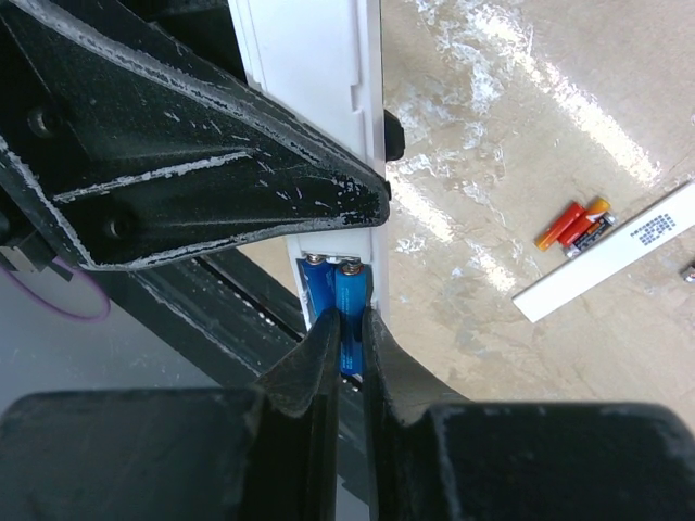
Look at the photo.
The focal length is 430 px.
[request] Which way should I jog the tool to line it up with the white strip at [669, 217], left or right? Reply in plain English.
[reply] To grasp the white strip at [669, 217], the jaws have to slide right.
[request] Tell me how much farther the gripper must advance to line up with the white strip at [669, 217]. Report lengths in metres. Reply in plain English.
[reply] The approach-axis offset between the TCP and the white strip at [669, 217] is 0.140 m.
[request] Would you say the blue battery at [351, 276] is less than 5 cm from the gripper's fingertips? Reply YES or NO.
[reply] YES
